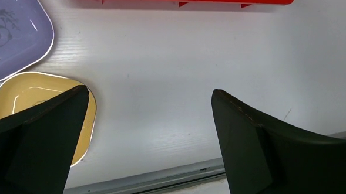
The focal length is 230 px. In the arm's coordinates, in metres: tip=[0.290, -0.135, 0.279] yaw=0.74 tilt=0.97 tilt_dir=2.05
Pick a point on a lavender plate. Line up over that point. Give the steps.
Lavender plate: pixel (2, 26)
Where the gripper would land: (101, 80)
Error right in the image ≈ -0.150 m
Error up in the image ≈ 0.084 m
Image right, in the arm's axes = (cos(yaw), sin(yaw)) = (cos(0.74), sin(0.74)) = (0.738, 0.674)
Image up, in the arm's axes = (-sin(yaw), cos(yaw)) = (-0.674, 0.738)
Move = error right × image right + error up × image up = -0.150 × (0.738, 0.674) + 0.084 × (-0.674, 0.738) = (-0.167, -0.039) m
Target = tip + move = (0.290, -0.135) + (-0.167, -0.039) = (0.123, -0.174) m
Length of the move = √((-0.167)² + (-0.039)²) = 0.171 m
Lined up already (within 0.02 m)? 0.171 ≥ 0.02, so no
